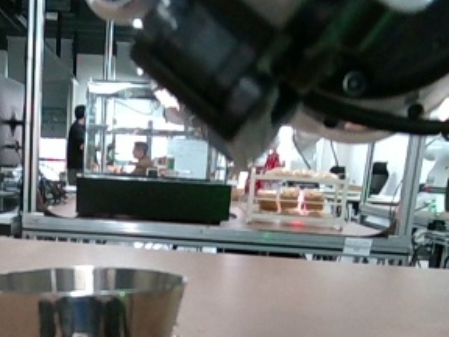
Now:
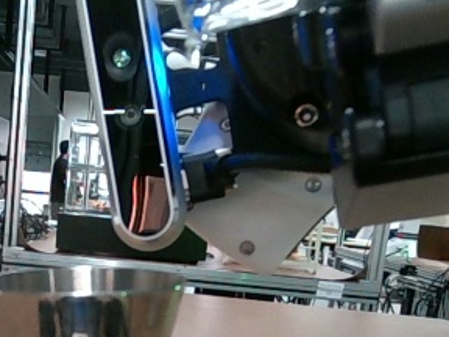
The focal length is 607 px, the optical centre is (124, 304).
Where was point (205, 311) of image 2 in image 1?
[230, 269]
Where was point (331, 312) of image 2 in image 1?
[361, 268]
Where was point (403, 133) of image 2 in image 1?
moved
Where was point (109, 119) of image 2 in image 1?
moved
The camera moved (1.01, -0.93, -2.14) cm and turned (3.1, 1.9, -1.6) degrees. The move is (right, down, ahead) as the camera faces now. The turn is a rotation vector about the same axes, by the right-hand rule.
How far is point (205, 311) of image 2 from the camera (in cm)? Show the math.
Same point in image 1: (230, 269)
Lens distortion: small
Corrected for the turn = (230, 269) rotated by (-3.1, -1.9, 1.6) degrees = (210, 305)
Parallax in y = 305 - 311 = -6 px, too small to triangulate
Depth by eye ≈ 109.5 cm
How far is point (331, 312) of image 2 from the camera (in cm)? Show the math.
Same point in image 1: (361, 268)
Lens distortion: small
Corrected for the turn = (361, 268) rotated by (-3.1, -1.9, 1.6) degrees = (338, 307)
Parallax in x = 338 - 331 = 7 px, too small to triangulate
Depth by eye ≈ 120.8 cm
